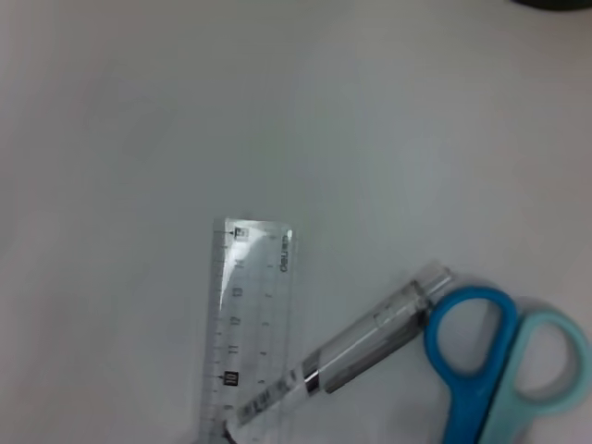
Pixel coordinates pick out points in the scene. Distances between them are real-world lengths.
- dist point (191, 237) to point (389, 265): 8 cm
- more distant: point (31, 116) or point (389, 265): point (31, 116)
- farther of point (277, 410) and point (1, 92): point (1, 92)
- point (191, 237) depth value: 21 cm
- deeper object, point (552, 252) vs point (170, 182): point (170, 182)
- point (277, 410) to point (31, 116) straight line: 15 cm
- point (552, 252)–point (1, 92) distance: 22 cm
